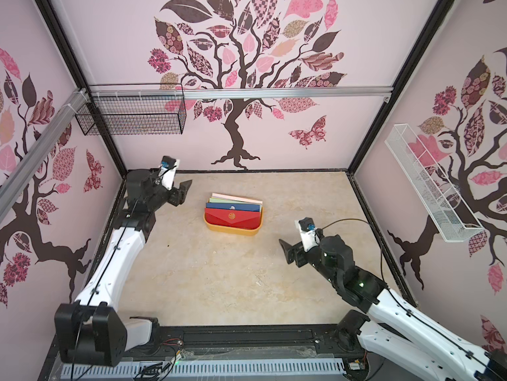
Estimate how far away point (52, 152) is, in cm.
77.2
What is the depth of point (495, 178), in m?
0.61
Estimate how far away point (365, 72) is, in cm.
91.9
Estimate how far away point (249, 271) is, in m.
0.90
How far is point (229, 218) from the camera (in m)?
0.94
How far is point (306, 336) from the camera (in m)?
0.76
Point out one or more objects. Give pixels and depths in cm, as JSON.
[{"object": "pink envelope", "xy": [225, 197], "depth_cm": 104.8}, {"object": "mint green envelope", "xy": [212, 200], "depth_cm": 102.6}, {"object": "red envelope", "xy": [226, 218], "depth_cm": 94.8}, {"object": "navy blue envelope", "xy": [244, 207], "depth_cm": 98.5}, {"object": "white wire basket", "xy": [443, 206], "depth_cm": 76.0}, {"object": "yellow plastic storage box", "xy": [216, 227], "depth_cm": 95.9}]
